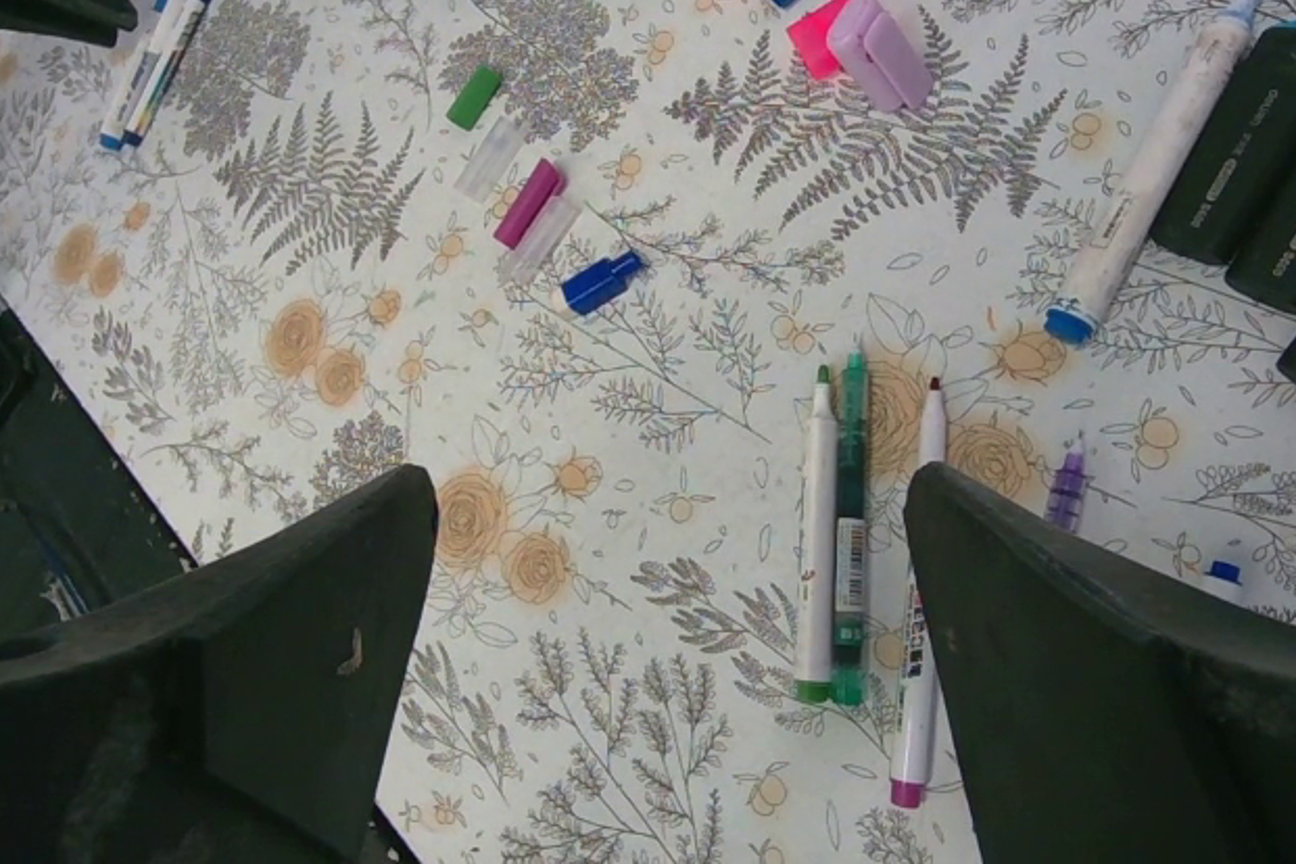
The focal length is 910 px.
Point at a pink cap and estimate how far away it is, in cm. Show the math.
Location: (545, 184)
Opposite edges: (507, 244), (554, 168)
Span in pixels = √((554 − 507)² + (244 − 168)²) = 89 px
Actual span ≈ 3.9 cm
Depth = focal length × actual span ÷ span in pixels = 910 × 3.9 ÷ 89 = 39.9 cm
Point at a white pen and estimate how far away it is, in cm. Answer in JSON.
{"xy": [1105, 257], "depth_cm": 28.0}
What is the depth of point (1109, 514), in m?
0.273
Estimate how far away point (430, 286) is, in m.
0.416
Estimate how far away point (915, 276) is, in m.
0.319
